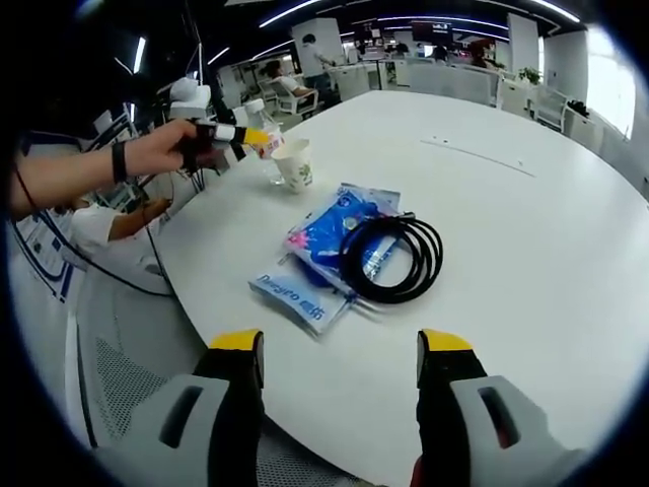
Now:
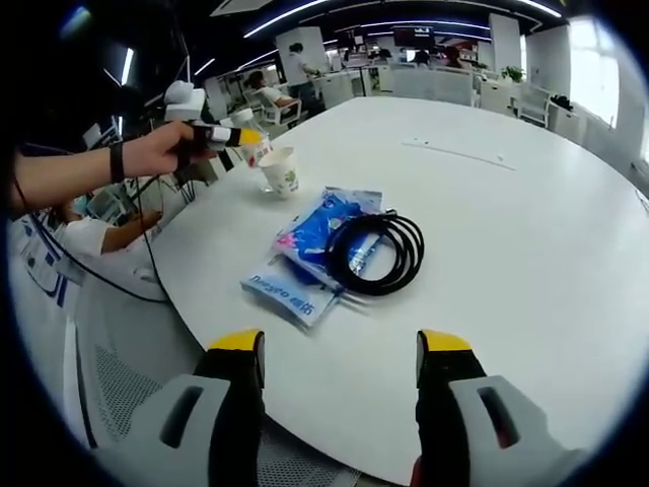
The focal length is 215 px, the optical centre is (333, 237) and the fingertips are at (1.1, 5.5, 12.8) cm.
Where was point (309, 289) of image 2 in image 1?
[321, 292]
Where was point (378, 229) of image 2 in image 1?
[395, 232]
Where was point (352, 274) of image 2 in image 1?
[366, 279]
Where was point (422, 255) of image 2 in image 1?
[440, 263]
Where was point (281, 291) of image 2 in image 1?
[291, 293]
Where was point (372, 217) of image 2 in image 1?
[390, 219]
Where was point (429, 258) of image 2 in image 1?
[447, 266]
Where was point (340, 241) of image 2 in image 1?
[355, 244]
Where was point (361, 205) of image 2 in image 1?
[378, 205]
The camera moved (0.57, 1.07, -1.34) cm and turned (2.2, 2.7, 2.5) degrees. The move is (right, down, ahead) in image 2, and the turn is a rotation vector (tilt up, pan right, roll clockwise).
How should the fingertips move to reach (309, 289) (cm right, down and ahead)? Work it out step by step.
Same point in image 1: (321, 292)
Lens distortion: small
Corrected for the turn = (321, 292) rotated by (-2.2, -2.7, -2.5) degrees = (313, 302)
Parallax in y = 302 − 289 = 13 px
Pixels from centre = 302 − 237 = 65 px
Depth = (focal length × move down − pixels from centre × move ahead) / parallax = (215 × 1.07 − 65 × (-1.34)) / 13 = (230.05 − (-87.1)) / 13 = 317.15 / 13 = 24.4 cm
Right of the camera = (x − centre x) × depth / focal length = (309 − 333) × 24.4 / 215 = -2.7 cm
Down from the camera = (y − centre y) × depth / focal length = (289 − 237) × 24.4 / 215 = 5.9 cm
From the fingertips = (right, down, depth) − fingertips = (-2.7, 5.9, 24.4) − (1.1, 5.5, 12.8) = (-3.8, 0.4, 11.6) cm
Between the fingers? no
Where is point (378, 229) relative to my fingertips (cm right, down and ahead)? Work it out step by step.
Same point in image 1: (395, 232)
Lens distortion: small
Corrected for the turn = (395, 232) rotated by (-2.2, -2.7, -2.5) degrees = (384, 238)
Parallax in y = 238 − 229 = 9 px, too small to triangulate
Depth ≈ 27.5 cm
Right of the camera = (x − centre x) × depth / focal length = (378 − 333) × 27.5 / 215 = 5.8 cm
Down from the camera = (y − centre y) × depth / focal length = (229 − 237) × 27.5 / 215 = -1.0 cm
From the fingertips = (right, down, depth) − fingertips = (5.8, -1.0, 27.5) − (1.1, 5.5, 12.8) = (4.7, -6.5, 14.7) cm
Between the fingers? no
